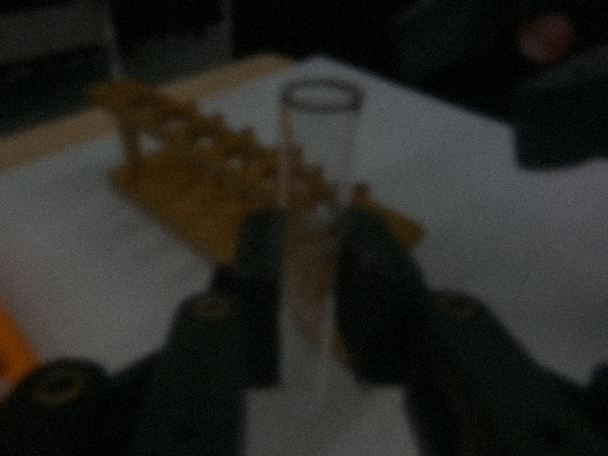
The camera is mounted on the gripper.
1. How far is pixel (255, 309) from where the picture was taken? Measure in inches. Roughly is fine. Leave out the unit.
3
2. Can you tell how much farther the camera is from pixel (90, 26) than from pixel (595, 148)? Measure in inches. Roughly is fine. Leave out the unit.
56
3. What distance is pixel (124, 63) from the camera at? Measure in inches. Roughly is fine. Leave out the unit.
81
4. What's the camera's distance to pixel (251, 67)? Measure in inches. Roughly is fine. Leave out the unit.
23
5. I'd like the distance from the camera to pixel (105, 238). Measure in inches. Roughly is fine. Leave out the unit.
11
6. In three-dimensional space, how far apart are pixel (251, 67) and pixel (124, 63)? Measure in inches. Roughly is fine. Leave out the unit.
71
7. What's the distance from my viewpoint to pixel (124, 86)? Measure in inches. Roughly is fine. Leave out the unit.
11
